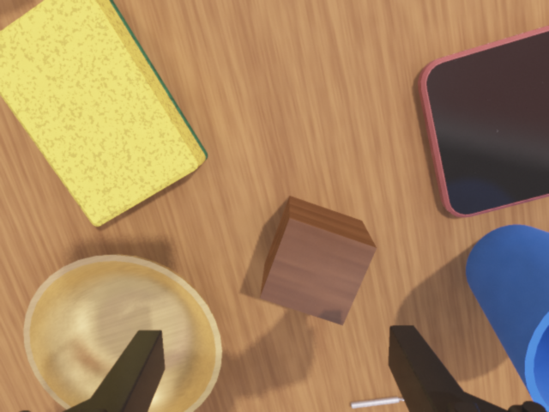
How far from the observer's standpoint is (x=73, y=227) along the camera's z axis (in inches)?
9.04

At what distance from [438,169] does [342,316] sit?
0.082m

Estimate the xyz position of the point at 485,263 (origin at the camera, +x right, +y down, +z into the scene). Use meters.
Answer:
(0.098, 0.026, 0.205)

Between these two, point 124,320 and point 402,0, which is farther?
point 124,320

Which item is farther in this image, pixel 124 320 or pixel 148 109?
pixel 124 320

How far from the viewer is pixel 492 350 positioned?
24.1cm

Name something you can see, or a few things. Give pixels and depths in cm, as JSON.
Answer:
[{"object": "cube", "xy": [316, 261], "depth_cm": 18.9}, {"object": "sponge", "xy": [95, 105], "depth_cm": 18.4}, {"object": "bowl", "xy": [105, 320], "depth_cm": 23.9}]

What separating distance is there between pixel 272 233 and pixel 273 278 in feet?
0.130

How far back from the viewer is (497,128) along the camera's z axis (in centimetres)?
20.1

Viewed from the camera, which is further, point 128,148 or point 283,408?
point 283,408

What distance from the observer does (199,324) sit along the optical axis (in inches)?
9.14

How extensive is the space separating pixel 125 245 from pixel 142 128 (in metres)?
0.074

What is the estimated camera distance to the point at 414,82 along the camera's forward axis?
0.674 ft

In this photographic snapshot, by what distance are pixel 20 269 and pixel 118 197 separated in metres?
0.088

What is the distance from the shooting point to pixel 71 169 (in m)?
0.192

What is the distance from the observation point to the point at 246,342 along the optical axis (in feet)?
0.801

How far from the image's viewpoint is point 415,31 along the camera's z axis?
0.654 ft

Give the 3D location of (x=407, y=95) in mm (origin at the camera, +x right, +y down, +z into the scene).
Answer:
(62, -52, 207)
